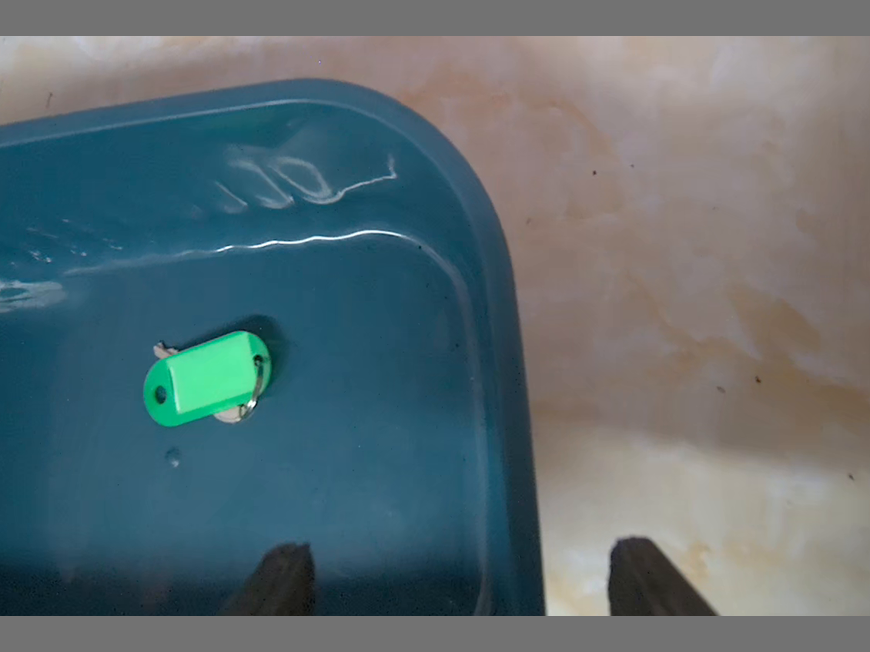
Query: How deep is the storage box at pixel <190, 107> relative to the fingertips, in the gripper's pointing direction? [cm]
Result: Approximately 6.3 centimetres.
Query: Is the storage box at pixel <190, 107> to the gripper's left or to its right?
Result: Left.
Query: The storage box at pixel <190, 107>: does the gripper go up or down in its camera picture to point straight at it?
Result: Up.
